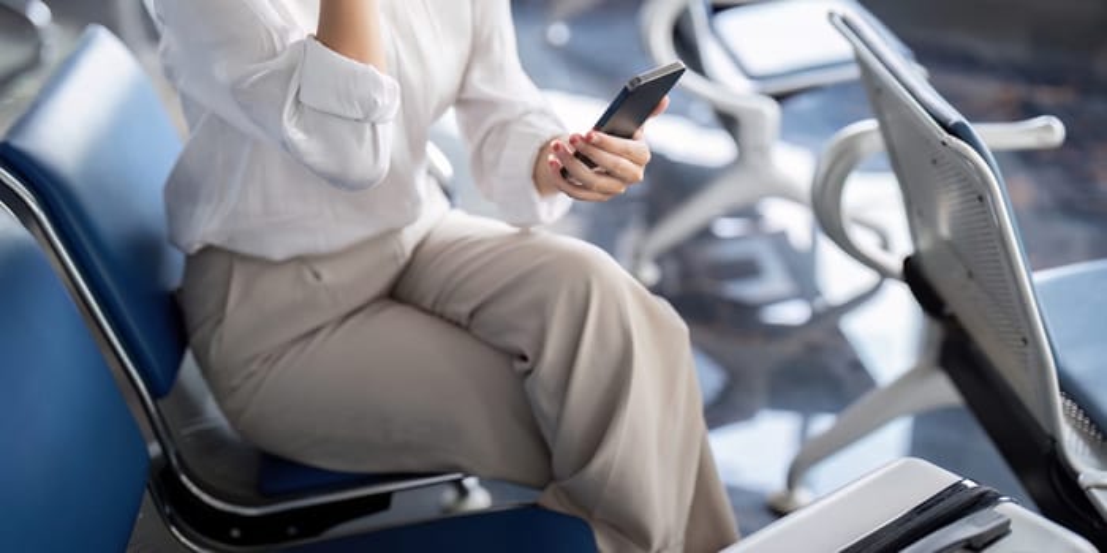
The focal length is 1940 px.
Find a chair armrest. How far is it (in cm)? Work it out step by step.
Pixel: (872, 144)
Opposite edges: (812, 207), (1055, 119)
Span in pixels = sqrt((1055 - 812)^2 + (207 - 119)^2) = 258 px
Actual span ≈ 30.4 cm
Depth = focal length * actual span / span in pixels = 1940 * 30.4 / 258 = 228.6 cm
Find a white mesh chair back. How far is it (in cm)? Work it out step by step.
Pixel: (962, 223)
Opposite edges: (851, 18), (1057, 435)
Span in pixels = sqrt((1057 - 851)^2 + (435 - 18)^2) = 465 px
Actual span ≈ 46.3 cm
Depth = focal length * actual span / span in pixels = 1940 * 46.3 / 465 = 193.2 cm
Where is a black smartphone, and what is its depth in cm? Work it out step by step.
Pixel: (634, 103)
Opposite edges: (562, 176), (679, 62)
Span in pixels = sqrt((679 - 562)^2 + (176 - 62)^2) = 163 px
Actual span ≈ 14.8 cm
Depth = focal length * actual span / span in pixels = 1940 * 14.8 / 163 = 176.1 cm
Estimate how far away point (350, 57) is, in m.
1.738
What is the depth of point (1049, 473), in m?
1.900
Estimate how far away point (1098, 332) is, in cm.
201.8
